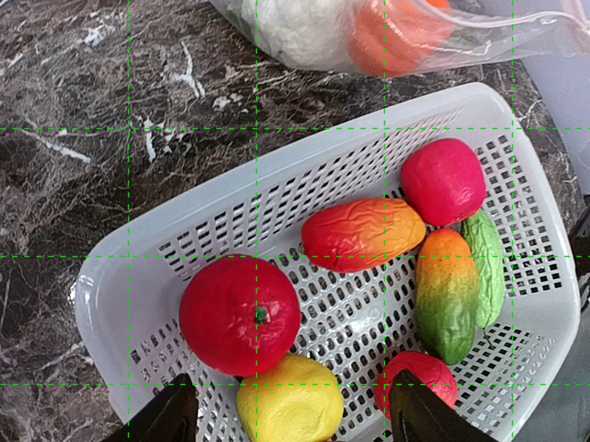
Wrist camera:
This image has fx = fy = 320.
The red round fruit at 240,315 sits 160 millimetres from the camera.
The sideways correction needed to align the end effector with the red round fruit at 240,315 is 27 millimetres to the left.
